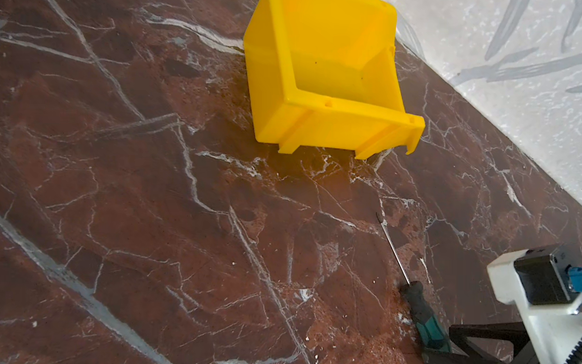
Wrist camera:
- Find the bin. Give the pixel, then the depth in metres. Not visible? Then just say 'missing'.
- (318, 125), 0.264 m
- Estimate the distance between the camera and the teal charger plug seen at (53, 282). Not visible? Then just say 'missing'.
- missing
